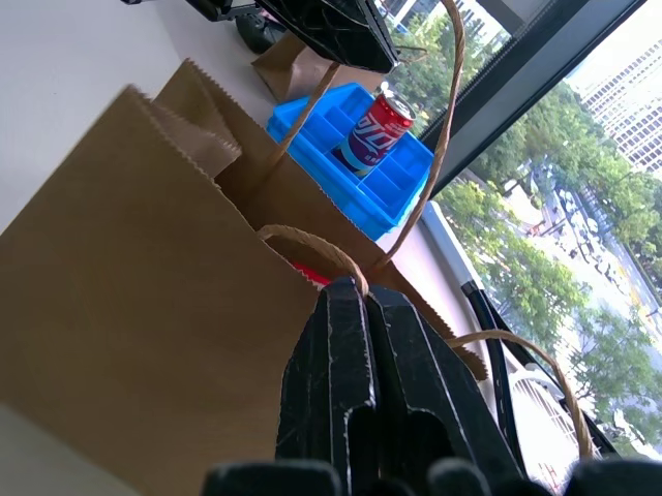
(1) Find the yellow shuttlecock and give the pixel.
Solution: I don't see the yellow shuttlecock anywhere in the frame.
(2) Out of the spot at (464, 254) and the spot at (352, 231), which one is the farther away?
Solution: The more distant is the spot at (464, 254).
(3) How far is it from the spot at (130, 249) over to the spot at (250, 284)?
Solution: Looks like 3.5 cm.
